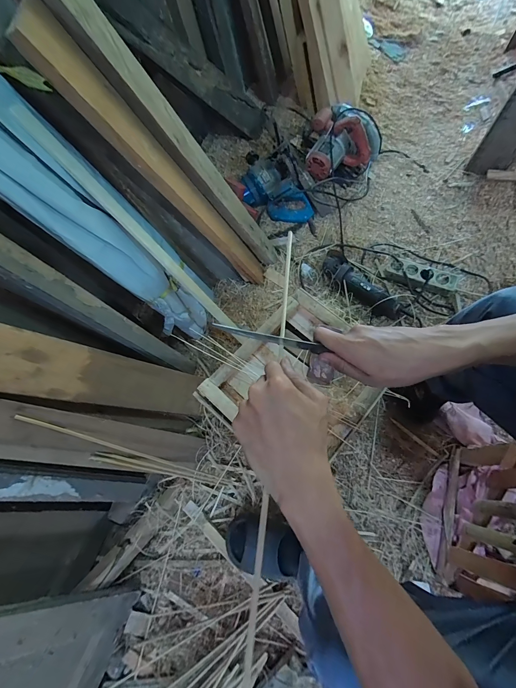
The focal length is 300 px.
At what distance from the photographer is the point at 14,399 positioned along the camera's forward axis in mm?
464

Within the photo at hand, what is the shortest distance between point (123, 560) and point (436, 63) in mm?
2244

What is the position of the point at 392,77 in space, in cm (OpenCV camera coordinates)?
(62.3, -122.0, 130.3)

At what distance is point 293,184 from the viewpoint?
0.983 m

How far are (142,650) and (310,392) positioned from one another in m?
0.789

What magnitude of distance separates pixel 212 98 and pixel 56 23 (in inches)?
26.64

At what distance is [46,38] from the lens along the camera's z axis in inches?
16.66

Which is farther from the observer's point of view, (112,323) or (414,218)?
(414,218)

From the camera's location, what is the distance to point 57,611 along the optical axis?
0.570 meters

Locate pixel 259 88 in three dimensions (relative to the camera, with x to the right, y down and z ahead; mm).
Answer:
(11, -1061, 1210)

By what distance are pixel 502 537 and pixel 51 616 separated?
79.1 cm

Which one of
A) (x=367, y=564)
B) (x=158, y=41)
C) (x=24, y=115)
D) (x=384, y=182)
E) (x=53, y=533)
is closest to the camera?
(x=367, y=564)

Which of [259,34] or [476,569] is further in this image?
[259,34]

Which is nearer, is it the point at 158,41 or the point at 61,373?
the point at 61,373

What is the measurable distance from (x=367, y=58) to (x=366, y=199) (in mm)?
813

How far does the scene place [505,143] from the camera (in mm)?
879

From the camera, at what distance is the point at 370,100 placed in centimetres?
123.4

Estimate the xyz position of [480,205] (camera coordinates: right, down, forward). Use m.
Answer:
(0.749, -0.464, 0.949)

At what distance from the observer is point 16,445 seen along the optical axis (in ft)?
1.533

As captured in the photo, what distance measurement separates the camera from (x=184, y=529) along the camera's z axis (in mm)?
736

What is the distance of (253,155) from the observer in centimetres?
100.8

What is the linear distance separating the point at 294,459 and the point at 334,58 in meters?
1.252

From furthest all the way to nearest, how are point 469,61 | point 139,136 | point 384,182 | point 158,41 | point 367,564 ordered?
1. point 469,61
2. point 384,182
3. point 158,41
4. point 139,136
5. point 367,564
